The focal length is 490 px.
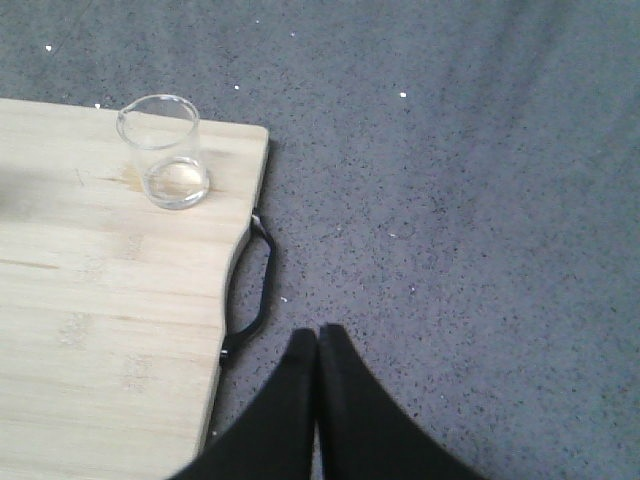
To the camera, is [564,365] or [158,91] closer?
[564,365]

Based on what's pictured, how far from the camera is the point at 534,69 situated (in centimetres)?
49.1

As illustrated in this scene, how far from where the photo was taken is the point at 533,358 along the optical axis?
306 millimetres

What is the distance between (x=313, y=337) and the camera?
107mm

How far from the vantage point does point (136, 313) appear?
288 mm

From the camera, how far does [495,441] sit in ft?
0.900

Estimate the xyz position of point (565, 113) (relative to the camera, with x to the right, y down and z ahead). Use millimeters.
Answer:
(221, -106, 452)

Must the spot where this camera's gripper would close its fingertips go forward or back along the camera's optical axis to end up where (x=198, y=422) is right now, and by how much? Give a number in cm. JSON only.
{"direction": "forward", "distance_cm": 13.6}

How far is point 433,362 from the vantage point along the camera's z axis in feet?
0.985

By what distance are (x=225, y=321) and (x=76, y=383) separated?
83mm

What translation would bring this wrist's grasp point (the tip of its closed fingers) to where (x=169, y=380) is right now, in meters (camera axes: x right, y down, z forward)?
(-0.084, 0.049, 0.148)

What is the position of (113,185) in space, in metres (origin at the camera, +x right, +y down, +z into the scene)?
(-0.148, -0.031, 0.346)

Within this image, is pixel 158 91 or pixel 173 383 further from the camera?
pixel 158 91

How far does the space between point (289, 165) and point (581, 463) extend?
275 mm

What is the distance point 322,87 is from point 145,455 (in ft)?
1.097

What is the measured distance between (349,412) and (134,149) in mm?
260

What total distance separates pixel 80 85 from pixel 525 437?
0.439 metres

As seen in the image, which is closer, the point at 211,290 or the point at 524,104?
the point at 211,290

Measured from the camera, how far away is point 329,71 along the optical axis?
1.546ft

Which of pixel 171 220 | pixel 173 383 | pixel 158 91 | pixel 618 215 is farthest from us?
pixel 158 91

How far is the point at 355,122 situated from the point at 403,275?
158mm

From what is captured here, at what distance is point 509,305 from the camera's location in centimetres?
32.7

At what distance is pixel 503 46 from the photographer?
0.512m

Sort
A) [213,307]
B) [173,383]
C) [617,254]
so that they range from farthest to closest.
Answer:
[617,254] → [213,307] → [173,383]

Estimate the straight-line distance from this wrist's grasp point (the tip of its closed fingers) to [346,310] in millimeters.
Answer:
202

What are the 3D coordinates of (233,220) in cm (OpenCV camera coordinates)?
(-6.2, -0.6, 33.4)

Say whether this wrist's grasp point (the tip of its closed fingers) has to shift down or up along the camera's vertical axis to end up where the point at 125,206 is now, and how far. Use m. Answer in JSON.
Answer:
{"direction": "up", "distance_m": 0.047}
